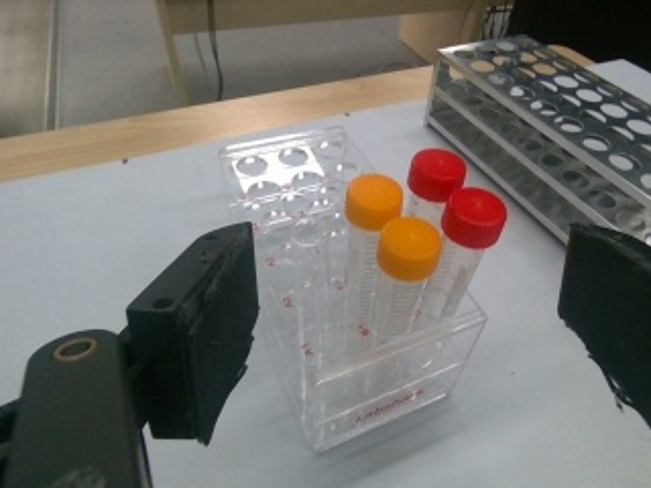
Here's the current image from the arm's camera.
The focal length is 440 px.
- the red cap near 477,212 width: 1.9 centimetres
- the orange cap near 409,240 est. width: 2.0 centimetres
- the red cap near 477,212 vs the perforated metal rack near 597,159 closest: The red cap
